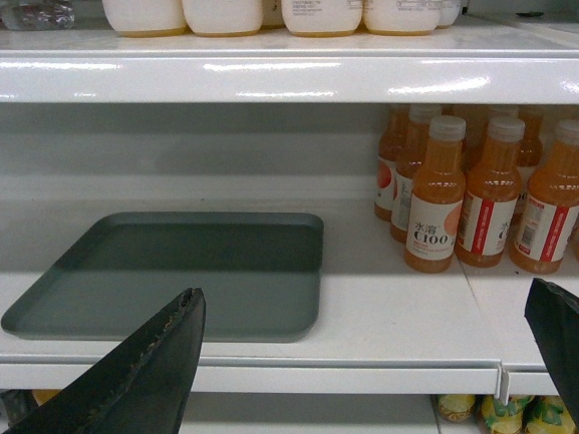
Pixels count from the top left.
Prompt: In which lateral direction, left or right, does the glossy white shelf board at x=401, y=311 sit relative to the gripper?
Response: right

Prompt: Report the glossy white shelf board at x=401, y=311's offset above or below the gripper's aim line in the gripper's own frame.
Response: down 262 millimeters

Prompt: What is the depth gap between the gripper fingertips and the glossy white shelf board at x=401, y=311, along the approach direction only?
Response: about 264 millimeters

